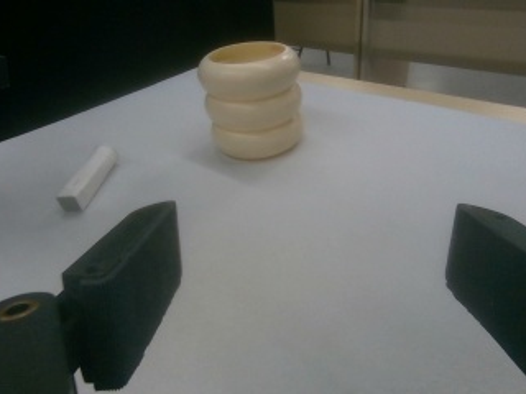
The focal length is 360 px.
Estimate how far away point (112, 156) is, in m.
0.379
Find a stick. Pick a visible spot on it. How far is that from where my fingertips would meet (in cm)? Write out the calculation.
Where the fingertips would meet: at (308, 217), depth ≈ 11.2 cm
Stick: at (89, 176), depth ≈ 34.6 cm
Ahead = object depth - fingertip depth = 34.6 - 11.2 = 23.4 cm
Right of the fingertips ≈ -19.5 cm
Down from the fingertips ≈ -2.6 cm
Distance = √(ahead² + right² + down²) = √(23.4² + (-19.5)² + (-2.6)²) = 30.6 cm
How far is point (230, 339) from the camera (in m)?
0.216
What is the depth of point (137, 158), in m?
0.404
